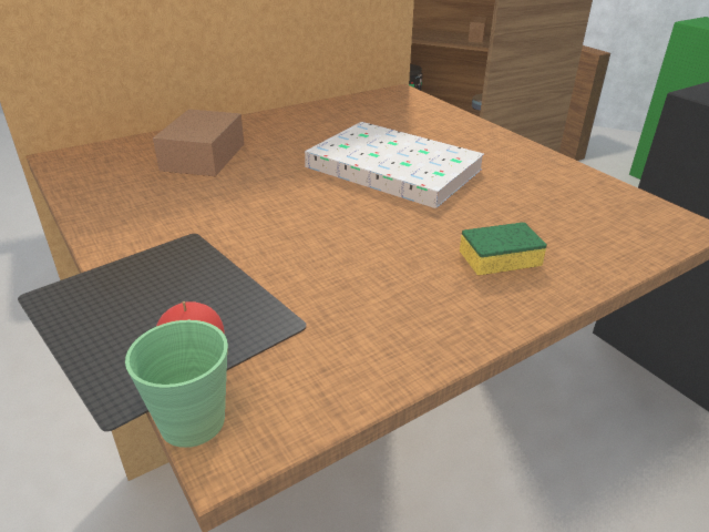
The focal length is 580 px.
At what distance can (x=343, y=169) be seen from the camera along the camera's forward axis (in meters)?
0.94

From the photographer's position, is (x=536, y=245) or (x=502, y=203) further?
(x=502, y=203)

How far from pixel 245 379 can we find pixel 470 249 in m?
0.33

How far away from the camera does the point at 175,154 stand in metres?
0.94

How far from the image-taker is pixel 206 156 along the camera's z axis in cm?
93.4

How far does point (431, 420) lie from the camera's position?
166.7 cm

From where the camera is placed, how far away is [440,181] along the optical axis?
34.85 inches

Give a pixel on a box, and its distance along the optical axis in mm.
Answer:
[198,142], 922 mm

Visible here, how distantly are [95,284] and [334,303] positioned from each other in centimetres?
28.4

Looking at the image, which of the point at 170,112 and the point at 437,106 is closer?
the point at 170,112

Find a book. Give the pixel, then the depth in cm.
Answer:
(396,163), 93.6 cm

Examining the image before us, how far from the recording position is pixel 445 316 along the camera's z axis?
663 millimetres

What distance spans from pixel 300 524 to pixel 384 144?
937 mm

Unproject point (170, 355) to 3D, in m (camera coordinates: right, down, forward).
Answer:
(-0.164, 0.079, 0.527)

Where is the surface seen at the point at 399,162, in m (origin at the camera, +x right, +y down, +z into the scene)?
(0.073, -0.167, 0.940)

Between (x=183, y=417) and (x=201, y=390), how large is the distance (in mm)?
32

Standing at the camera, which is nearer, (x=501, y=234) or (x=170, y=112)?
(x=501, y=234)

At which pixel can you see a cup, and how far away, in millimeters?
(176, 362), 533 millimeters

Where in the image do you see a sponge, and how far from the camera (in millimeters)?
[502,248], 720 millimeters

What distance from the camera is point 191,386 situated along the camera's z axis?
0.46 meters

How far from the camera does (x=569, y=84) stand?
1.69 m
